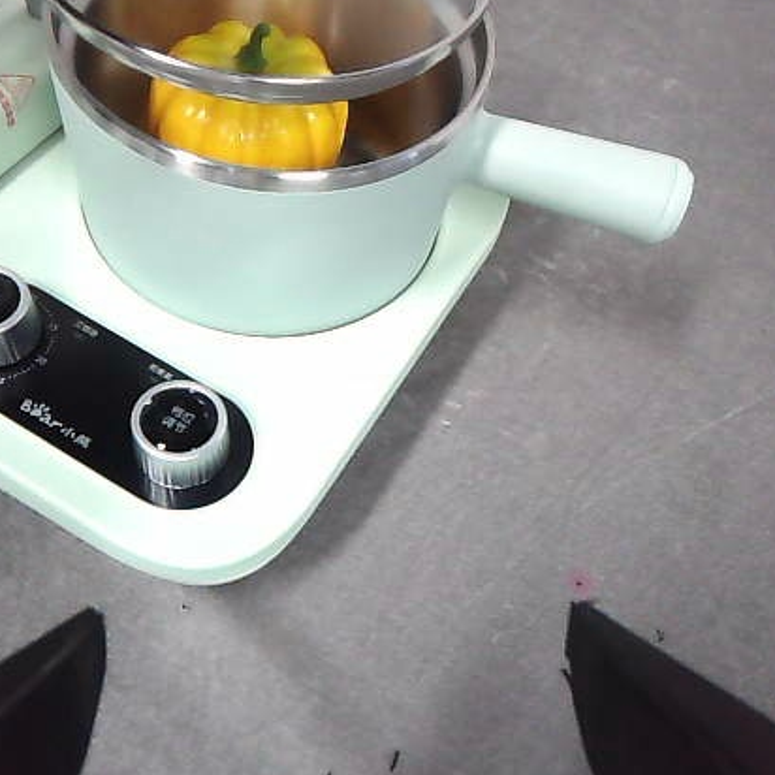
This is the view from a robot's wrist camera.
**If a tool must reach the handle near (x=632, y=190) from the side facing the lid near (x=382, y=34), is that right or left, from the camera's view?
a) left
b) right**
a

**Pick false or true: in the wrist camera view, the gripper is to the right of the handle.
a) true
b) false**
b

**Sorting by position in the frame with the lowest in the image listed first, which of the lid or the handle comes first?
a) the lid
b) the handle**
b

